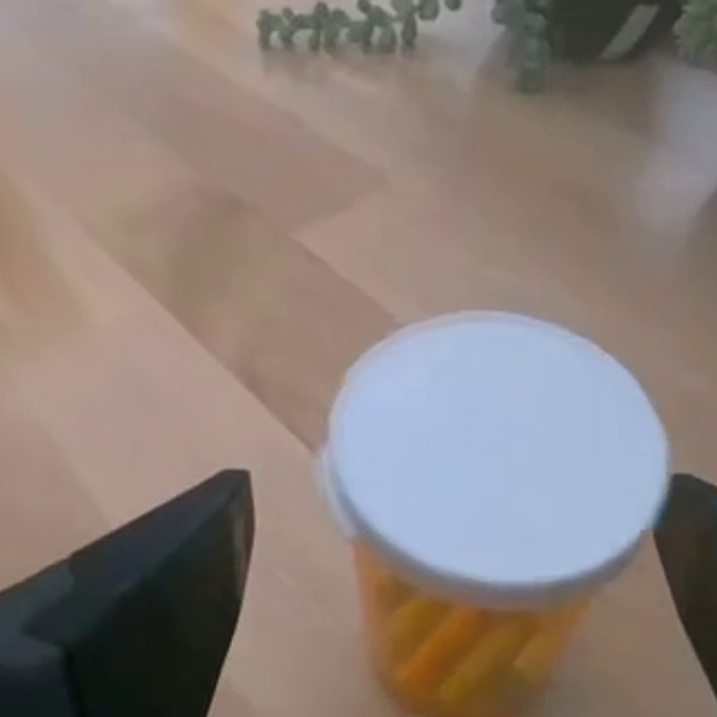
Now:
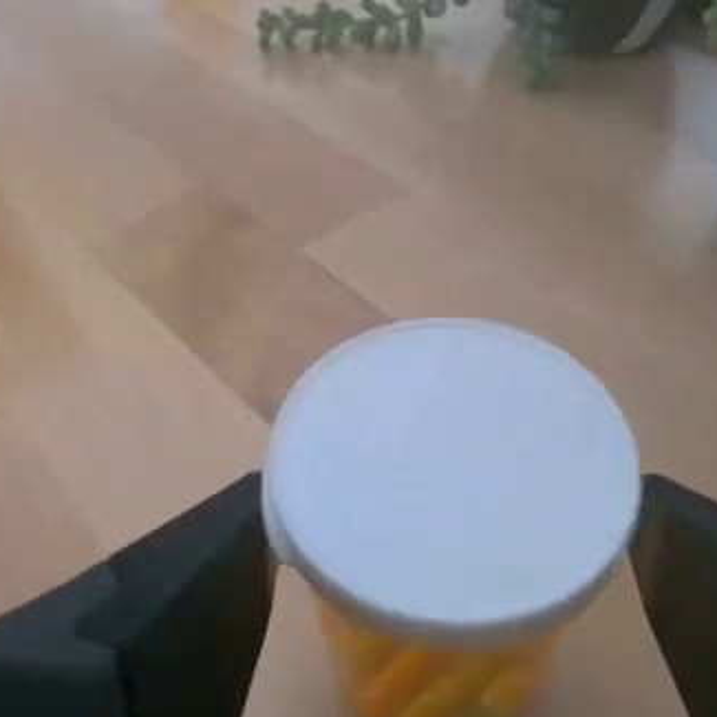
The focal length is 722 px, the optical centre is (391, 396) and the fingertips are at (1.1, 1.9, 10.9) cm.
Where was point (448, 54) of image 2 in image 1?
[441, 56]
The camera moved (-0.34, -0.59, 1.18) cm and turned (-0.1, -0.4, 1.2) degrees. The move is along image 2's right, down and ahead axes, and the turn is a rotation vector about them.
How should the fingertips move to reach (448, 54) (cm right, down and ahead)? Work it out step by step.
Match in image 1: (441, 56)
Lens distortion: small
With the camera's turn undone = (441, 56) rotated by (0.1, 0.4, -1.2) degrees = (439, 53)
Shift in x = 439 - 448 = -9 px, too small to triangulate
Estimated depth ≈ 31.6 cm
Right of the camera ≈ 2.6 cm
Down from the camera ≈ -15.1 cm
Offset = (right, down, depth) - fingertips = (2.6, -15.1, 31.6) - (1.1, 1.9, 10.9) = (1.5, -17.0, 20.7) cm
Between the fingers? no
